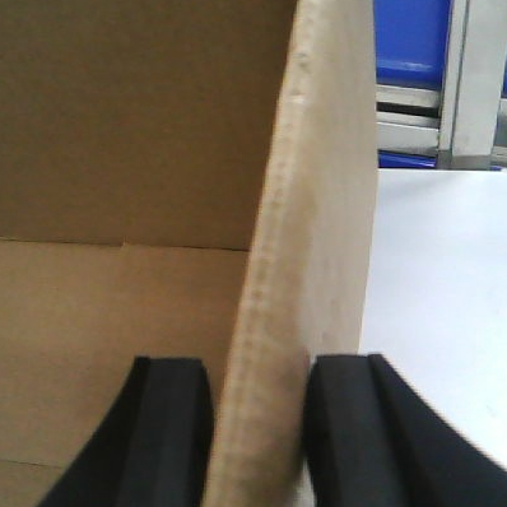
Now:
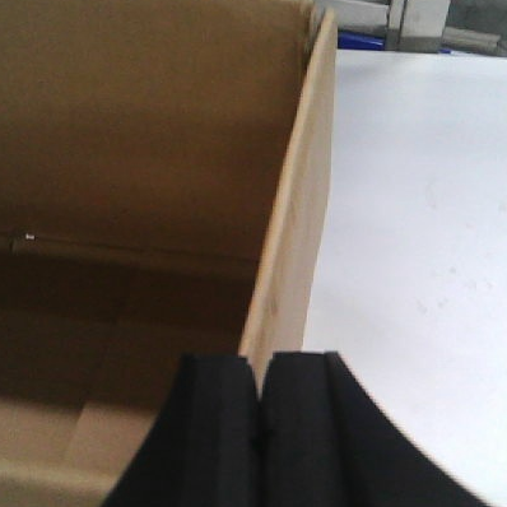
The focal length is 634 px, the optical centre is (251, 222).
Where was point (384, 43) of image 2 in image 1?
[435, 163]
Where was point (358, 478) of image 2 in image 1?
on the gripper
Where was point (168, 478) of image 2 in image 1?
on the gripper
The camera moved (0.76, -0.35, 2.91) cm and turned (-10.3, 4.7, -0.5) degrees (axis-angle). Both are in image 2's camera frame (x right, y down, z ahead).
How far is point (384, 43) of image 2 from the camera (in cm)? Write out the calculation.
In image 1: (435, 163)
Lens distortion: small
Corrected for the turn = (435, 163) rotated by (10.3, -4.7, 0.5) degrees = (386, 49)
Disparity in y = 49 - 43 = 6 px, too small to triangulate
Depth by eye ≈ 76.3 cm
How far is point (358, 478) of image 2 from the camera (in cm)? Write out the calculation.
In image 1: it moves with the camera, so can't triangulate
Depth by eye ≈ 7.6 cm
